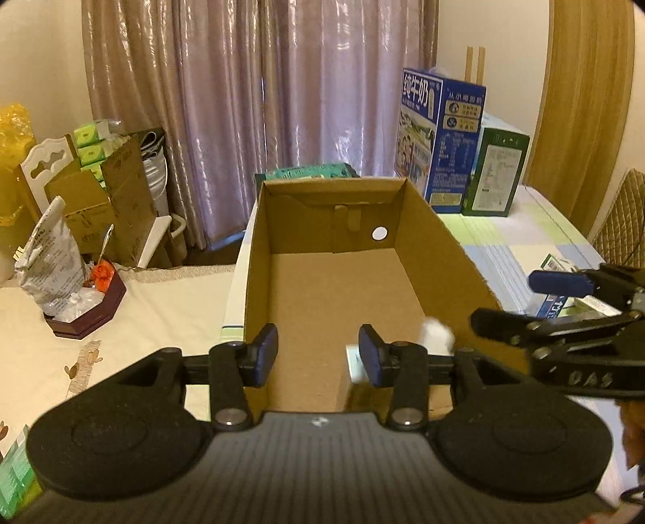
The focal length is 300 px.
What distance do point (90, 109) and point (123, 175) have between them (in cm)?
82.5

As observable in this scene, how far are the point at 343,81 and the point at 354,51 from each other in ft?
0.524

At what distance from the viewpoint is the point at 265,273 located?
0.375 m

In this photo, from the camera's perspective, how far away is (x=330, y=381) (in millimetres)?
305

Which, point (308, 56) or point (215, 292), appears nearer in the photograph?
point (215, 292)

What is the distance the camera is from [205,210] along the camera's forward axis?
156.9 centimetres

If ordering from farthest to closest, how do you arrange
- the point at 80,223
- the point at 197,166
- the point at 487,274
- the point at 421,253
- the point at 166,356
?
1. the point at 197,166
2. the point at 80,223
3. the point at 487,274
4. the point at 421,253
5. the point at 166,356

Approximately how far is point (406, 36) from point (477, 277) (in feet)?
4.428

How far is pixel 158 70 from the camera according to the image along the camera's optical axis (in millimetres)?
1077

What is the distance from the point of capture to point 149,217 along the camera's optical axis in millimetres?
1119

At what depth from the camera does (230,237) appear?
1.723 metres

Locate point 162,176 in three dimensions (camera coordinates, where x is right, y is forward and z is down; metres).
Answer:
(-0.739, 1.242, -0.379)

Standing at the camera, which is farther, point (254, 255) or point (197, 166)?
point (197, 166)

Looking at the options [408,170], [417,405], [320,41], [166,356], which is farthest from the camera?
[320,41]

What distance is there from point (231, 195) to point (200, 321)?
1.034m

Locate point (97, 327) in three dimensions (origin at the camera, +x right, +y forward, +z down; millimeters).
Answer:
(-619, 652, 197)

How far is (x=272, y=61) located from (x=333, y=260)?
1130 mm

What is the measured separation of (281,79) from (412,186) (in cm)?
113.9

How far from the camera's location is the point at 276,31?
1.060 m

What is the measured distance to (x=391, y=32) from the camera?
1075mm

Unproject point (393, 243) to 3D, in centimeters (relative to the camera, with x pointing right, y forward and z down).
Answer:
(12.0, 47.7, -2.3)

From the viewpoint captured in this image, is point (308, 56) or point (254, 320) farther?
point (308, 56)

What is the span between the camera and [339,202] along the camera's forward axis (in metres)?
0.421
